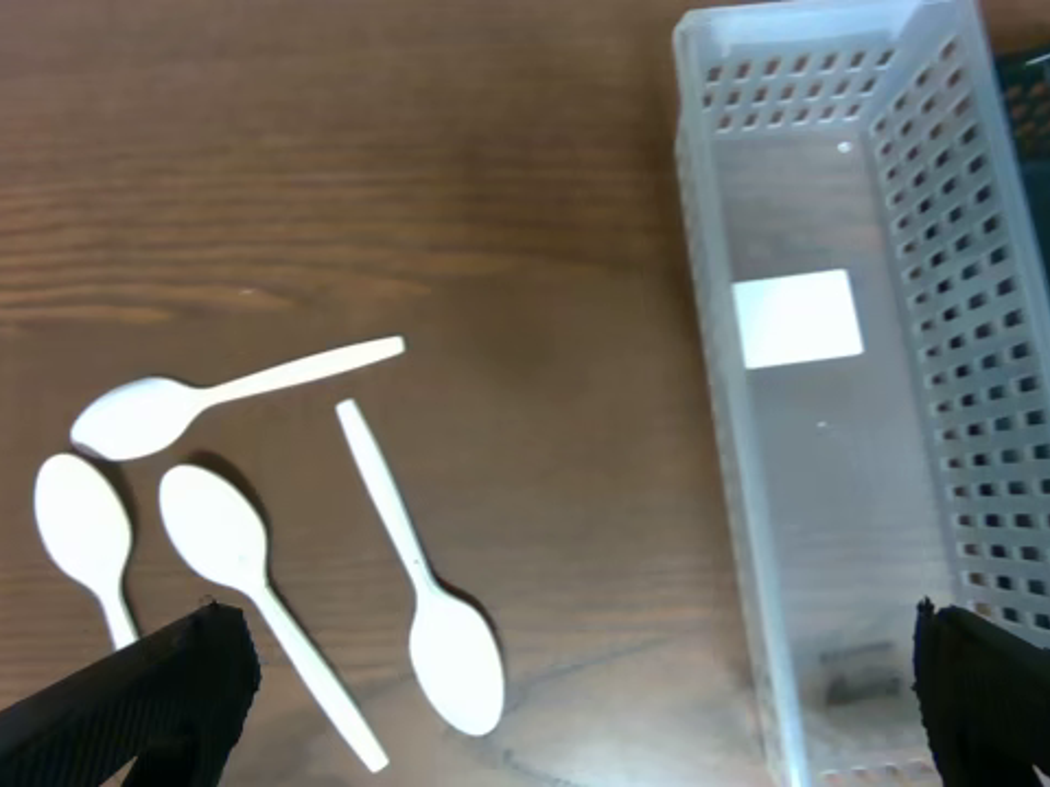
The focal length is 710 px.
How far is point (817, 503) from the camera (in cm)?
34.6
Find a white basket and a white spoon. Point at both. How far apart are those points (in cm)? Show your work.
White basket: at (900, 438), depth: about 35.2 cm
White spoon: at (82, 521), depth: about 33.4 cm
Difference in the image plane: about 39.8 cm
Depth difference = 35.2 - 33.4 = 1.8 cm
Straight-line distance = sqrt(difference in the image plane^2 + depth difference^2) = sqrt(39.8^2 + 1.8^2) = 39.8 cm
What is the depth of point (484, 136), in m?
0.377
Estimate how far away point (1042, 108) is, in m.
0.326
